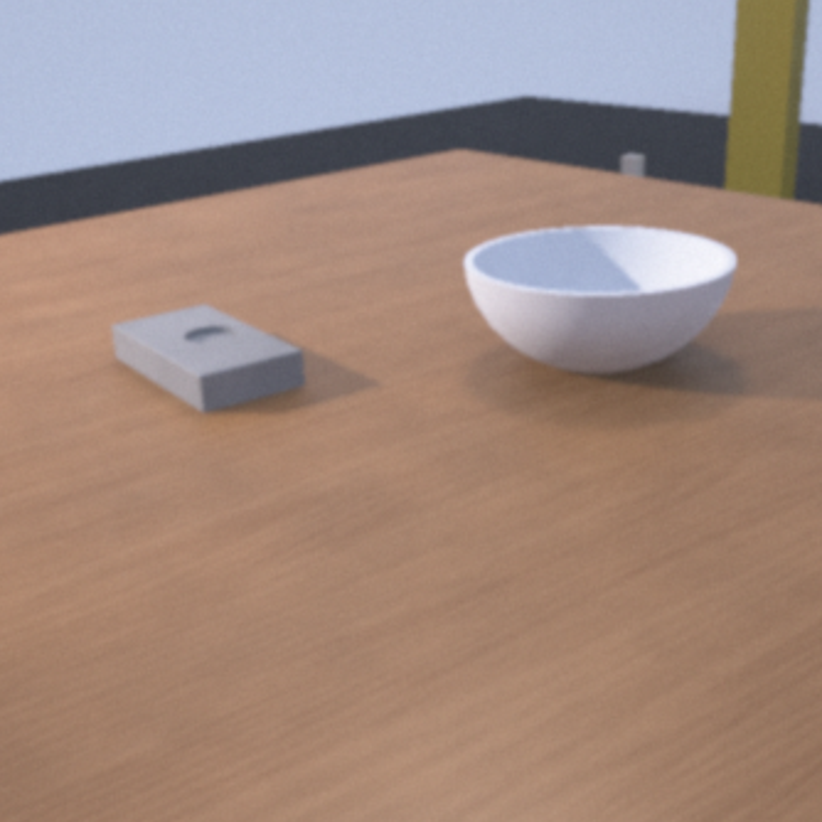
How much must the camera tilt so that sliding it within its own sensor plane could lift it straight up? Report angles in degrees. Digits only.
22
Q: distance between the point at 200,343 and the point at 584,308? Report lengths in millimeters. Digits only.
147
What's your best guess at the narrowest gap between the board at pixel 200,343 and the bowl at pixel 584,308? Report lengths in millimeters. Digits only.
67
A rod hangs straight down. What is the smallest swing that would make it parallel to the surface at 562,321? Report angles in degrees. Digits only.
19
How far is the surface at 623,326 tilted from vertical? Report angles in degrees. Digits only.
21
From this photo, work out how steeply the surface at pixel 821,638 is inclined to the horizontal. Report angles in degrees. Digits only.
0
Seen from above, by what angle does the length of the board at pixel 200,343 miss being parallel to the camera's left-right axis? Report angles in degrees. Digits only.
54
